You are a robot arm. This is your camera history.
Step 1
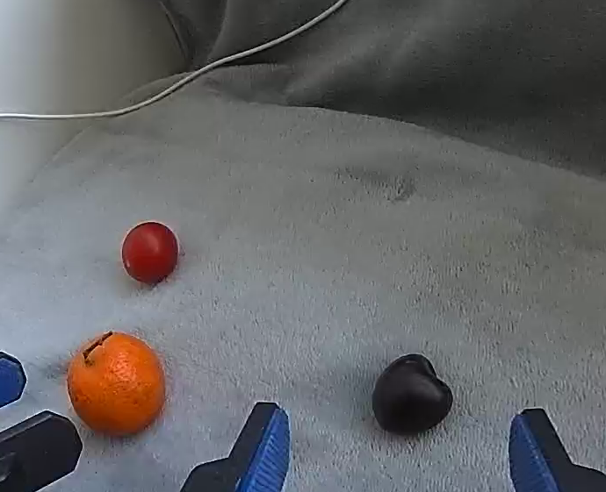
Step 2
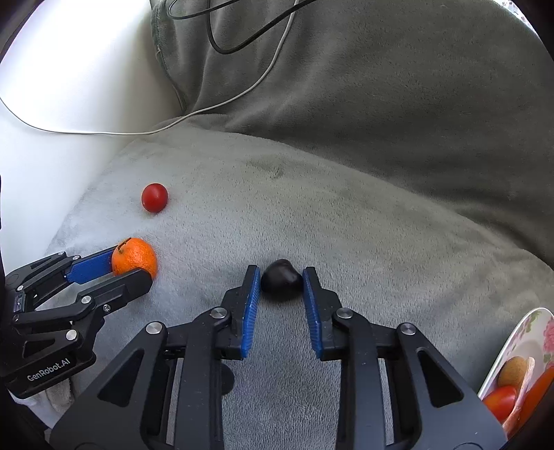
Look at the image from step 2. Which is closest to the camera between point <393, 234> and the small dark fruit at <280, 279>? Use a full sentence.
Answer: Between point <393, 234> and the small dark fruit at <280, 279>, the one that comes first in depth is the small dark fruit at <280, 279>.
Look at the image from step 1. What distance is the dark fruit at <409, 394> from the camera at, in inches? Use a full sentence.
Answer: The camera is separated from the dark fruit at <409, 394> by 5.8 inches.
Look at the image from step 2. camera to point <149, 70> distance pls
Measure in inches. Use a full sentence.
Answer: The estimated depth of point <149, 70> from the camera is 8.3 inches.
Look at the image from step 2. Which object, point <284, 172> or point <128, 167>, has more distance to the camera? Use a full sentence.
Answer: From the camera's viewpoint, the farther of point <284, 172> and point <128, 167> is point <128, 167>.
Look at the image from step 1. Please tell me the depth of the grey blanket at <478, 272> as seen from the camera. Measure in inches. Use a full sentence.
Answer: The z-distance from the camera to the grey blanket at <478, 272> is 7.2 inches.
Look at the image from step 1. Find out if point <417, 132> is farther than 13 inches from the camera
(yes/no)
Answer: no
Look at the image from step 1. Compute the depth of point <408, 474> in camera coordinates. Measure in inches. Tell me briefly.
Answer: Point <408, 474> is at a depth of 5.8 inches.
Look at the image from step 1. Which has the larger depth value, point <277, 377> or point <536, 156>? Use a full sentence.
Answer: Depth comparison of point <277, 377> and point <536, 156>: the farther is point <536, 156>.
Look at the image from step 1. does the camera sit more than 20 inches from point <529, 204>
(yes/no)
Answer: no
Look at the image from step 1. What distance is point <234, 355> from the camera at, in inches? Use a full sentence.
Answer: From where the picture was taken, point <234, 355> is about 7.6 inches away.
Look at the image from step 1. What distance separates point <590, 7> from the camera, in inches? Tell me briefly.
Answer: From the lens, point <590, 7> is about 6.8 inches away.
